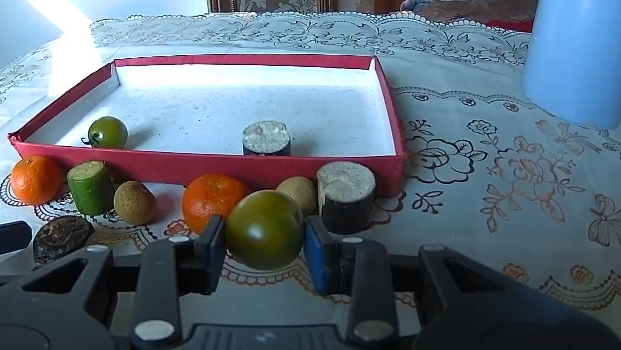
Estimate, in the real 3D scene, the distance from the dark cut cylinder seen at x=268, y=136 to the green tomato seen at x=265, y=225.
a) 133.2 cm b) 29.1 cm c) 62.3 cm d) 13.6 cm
d)
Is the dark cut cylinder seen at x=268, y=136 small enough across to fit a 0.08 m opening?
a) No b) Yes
b)
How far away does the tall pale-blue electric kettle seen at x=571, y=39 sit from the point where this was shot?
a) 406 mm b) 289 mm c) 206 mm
b)
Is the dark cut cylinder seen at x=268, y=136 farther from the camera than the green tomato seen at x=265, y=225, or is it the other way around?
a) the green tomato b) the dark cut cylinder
b)
